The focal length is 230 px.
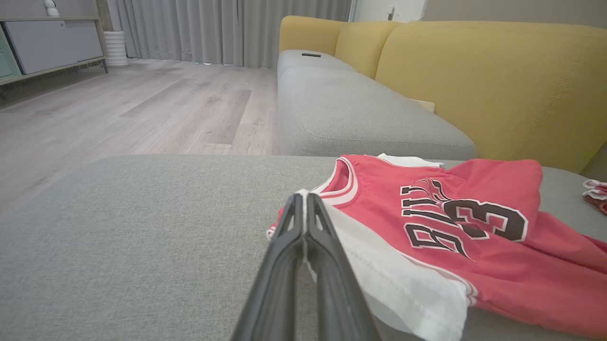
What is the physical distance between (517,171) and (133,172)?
505mm

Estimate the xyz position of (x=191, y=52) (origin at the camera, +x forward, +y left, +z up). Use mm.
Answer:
(3188, 1566, 1802)

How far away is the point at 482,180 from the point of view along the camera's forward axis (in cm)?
29.4

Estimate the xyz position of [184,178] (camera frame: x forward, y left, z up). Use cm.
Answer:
(31.9, 16.4, 0.3)

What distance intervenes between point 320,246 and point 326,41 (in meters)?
2.889

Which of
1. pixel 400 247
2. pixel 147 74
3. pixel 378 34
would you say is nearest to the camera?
pixel 400 247

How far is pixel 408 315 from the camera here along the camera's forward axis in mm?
112

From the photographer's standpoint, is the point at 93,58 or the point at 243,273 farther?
the point at 93,58

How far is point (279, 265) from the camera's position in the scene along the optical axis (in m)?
0.070

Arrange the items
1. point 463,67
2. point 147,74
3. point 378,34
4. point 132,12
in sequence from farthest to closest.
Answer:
point 132,12, point 147,74, point 378,34, point 463,67

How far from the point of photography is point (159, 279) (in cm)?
18.9

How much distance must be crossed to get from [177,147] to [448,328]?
1266 millimetres

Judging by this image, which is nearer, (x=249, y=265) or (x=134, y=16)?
(x=249, y=265)

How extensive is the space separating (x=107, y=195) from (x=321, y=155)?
0.443 metres

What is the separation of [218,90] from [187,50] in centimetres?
167.7

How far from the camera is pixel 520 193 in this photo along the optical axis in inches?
9.55

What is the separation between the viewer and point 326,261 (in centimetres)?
7.1

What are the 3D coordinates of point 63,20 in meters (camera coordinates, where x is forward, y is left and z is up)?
(1.650, 1.854, 1.242)

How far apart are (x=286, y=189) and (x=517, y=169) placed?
0.939ft

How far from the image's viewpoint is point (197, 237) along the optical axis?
0.753 ft

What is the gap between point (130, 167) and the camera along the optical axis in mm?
340

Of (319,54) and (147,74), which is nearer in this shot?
(319,54)

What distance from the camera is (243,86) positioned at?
92.03 inches
